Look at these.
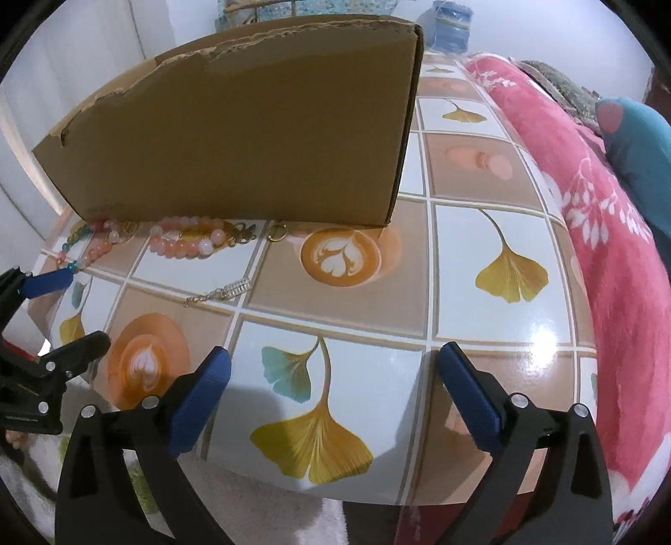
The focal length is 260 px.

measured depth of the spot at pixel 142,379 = 107 mm
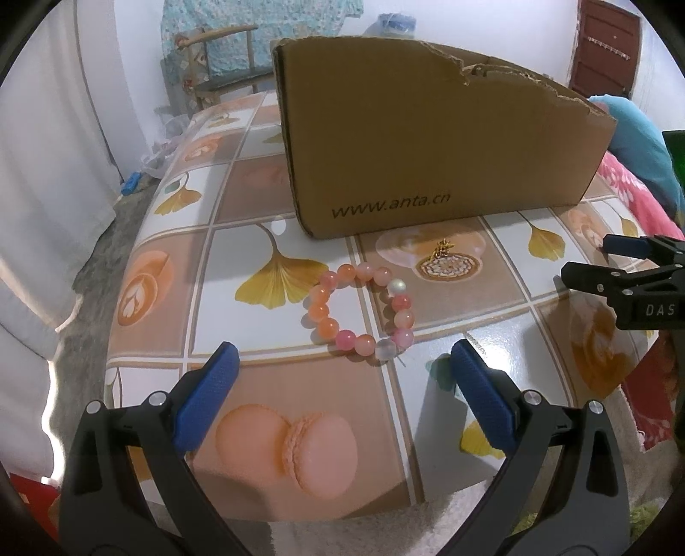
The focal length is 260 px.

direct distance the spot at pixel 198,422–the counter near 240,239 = 119 mm
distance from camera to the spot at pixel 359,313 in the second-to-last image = 126 mm
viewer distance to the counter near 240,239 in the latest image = 160 mm
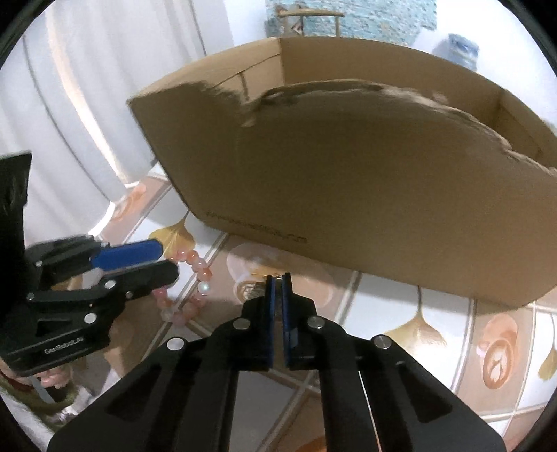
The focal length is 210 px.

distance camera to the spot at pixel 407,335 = 102 mm
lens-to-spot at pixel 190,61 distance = 1049 mm
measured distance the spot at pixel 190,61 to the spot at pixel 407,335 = 1696 mm
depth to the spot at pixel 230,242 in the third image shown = 160 mm
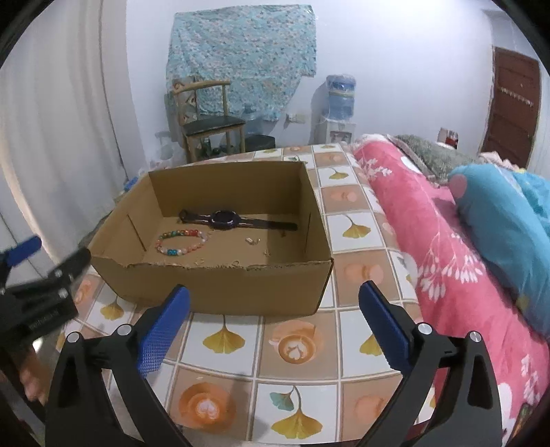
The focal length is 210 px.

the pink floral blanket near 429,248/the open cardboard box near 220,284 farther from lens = the pink floral blanket
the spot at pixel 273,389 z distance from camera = 182 mm
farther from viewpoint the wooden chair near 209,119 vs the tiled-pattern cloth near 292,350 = the wooden chair
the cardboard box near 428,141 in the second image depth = 114 mm
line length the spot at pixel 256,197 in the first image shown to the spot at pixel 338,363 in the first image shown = 105 mm
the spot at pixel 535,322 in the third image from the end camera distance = 120 mm
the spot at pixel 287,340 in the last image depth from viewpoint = 229 mm
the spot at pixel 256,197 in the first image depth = 146 mm
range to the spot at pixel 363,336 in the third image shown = 108 mm
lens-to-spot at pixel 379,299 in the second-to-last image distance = 119 mm
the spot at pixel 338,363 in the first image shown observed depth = 113 mm
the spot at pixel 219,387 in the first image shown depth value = 95 mm
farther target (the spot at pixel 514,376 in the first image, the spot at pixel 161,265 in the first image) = the spot at pixel 161,265 in the first image
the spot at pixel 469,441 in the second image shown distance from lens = 86 mm
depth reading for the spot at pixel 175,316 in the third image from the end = 124 mm
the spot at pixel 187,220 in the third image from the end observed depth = 173 mm
